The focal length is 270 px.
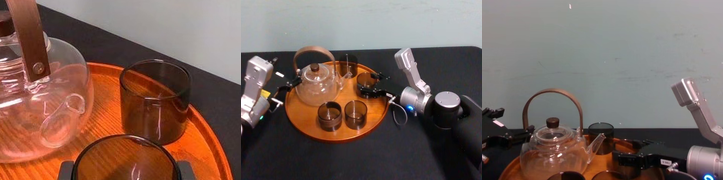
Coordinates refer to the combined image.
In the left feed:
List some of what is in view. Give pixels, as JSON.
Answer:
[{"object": "glass", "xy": [126, 178]}]

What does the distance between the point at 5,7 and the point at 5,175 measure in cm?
52.0

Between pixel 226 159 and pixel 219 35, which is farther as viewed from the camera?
pixel 219 35

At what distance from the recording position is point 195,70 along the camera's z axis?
0.388 m

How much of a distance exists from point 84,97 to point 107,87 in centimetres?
9.7

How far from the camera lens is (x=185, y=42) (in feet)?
1.327

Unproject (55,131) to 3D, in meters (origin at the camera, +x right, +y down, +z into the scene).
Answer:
(-0.055, 0.035, 0.228)

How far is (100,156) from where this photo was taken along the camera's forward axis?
0.614 ft

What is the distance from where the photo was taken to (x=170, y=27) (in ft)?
1.358

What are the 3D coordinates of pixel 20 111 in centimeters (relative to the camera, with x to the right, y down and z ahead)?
(-8.1, 1.8, 21.9)

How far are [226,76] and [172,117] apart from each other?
0.550 ft

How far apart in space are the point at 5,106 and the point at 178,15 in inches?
10.93

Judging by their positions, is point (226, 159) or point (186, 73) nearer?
point (226, 159)

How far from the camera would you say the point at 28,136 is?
0.225 m

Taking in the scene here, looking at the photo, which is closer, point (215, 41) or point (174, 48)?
point (215, 41)

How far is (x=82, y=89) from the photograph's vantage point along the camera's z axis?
253 mm

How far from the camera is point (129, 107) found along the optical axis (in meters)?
0.255

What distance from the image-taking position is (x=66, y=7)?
0.600 metres
